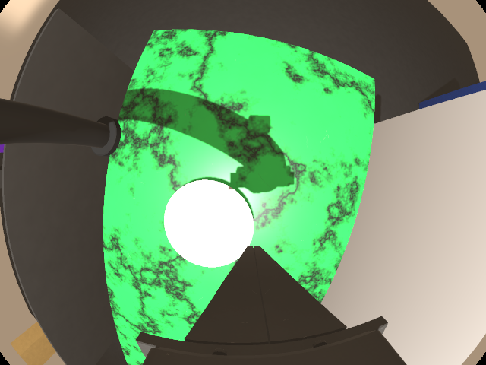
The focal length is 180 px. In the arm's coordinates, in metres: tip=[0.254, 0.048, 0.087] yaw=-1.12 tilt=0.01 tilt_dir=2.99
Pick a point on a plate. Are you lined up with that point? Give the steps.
Plate: pixel (208, 223)
Where the gripper would land: (248, 210)
Error right in the picture: about -0.077 m
Error up in the picture: about -0.031 m
Picture right, in the arm's axes = (cos(yaw), sin(yaw)) = (cos(-1.12), sin(-1.12)) = (0.436, -0.900)
Picture up, in the arm's axes = (-sin(yaw), cos(yaw)) = (0.900, 0.436)
Move = error right * picture right + error up * picture up = -0.077 * (0.436, -0.900) + (-0.031) * (0.900, 0.436) = (-0.061, 0.056) m
New position = tip + move = (0.254, 0.048) + (-0.061, 0.056) = (0.193, 0.104) m
Length of the move = sqrt((-0.061)^2 + 0.056^2) = 0.083 m
Lined up (within 0.02 m)? 0.083 >= 0.02, so no
